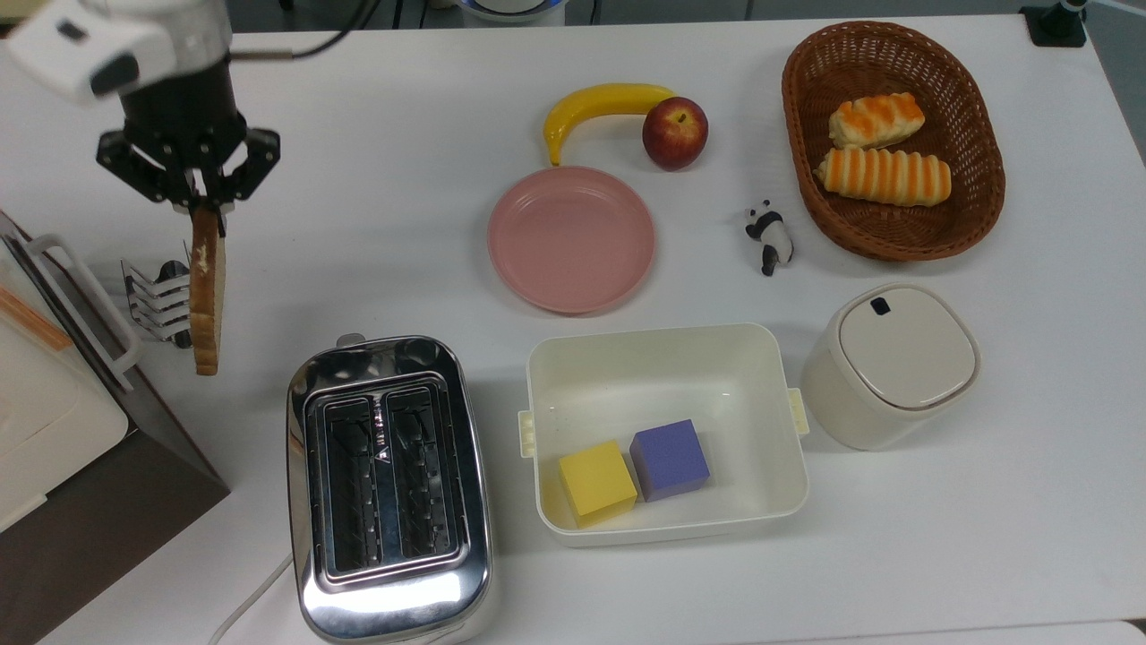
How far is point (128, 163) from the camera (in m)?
0.59
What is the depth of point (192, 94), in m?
0.54
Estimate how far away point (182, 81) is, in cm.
52.4
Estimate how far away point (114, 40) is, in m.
0.47
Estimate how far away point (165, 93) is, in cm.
52.6
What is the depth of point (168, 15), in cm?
48.1
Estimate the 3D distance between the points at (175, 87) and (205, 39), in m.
0.04
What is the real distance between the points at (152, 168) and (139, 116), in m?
0.09
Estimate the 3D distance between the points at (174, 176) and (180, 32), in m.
0.14
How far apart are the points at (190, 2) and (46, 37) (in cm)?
8.3
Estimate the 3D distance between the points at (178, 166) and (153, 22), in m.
0.14
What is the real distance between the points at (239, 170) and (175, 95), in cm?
11.6
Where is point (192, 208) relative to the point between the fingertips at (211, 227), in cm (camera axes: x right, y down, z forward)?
0.0, -1.2, -3.5
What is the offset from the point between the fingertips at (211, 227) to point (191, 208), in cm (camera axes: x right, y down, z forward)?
-0.1, -1.2, -3.5
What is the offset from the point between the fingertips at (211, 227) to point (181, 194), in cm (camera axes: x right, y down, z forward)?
-0.2, -2.0, -4.9
